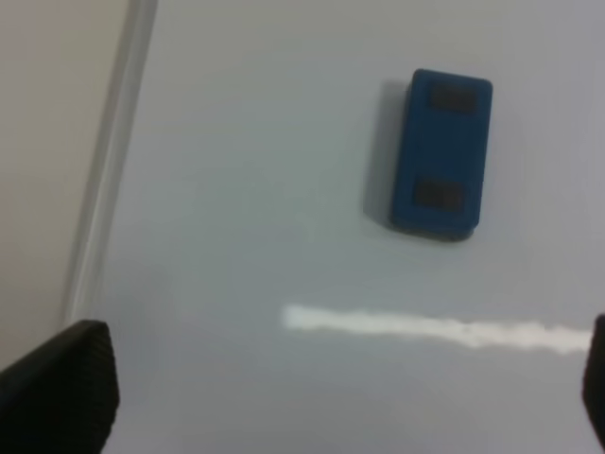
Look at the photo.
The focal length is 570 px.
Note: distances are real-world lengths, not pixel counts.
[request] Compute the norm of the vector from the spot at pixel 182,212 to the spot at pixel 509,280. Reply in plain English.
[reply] ~213 mm
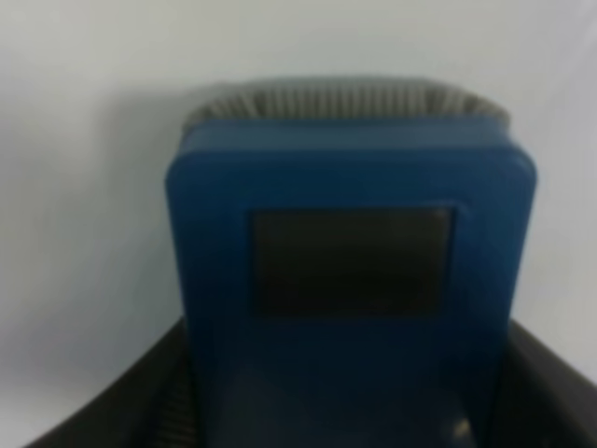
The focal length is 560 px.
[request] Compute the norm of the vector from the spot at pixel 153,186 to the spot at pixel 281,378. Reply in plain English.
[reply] ~45 mm
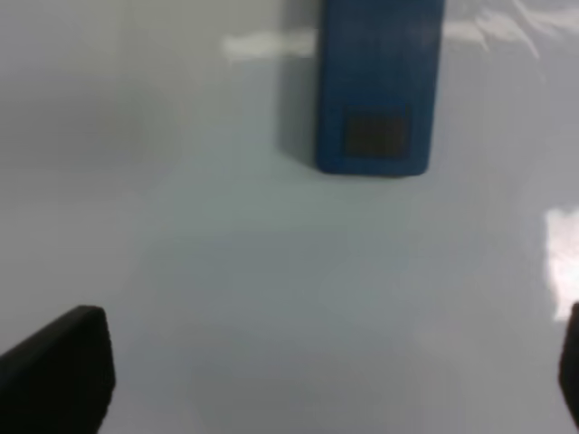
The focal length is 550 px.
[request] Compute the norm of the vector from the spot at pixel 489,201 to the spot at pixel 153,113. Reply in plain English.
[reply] ~169 mm
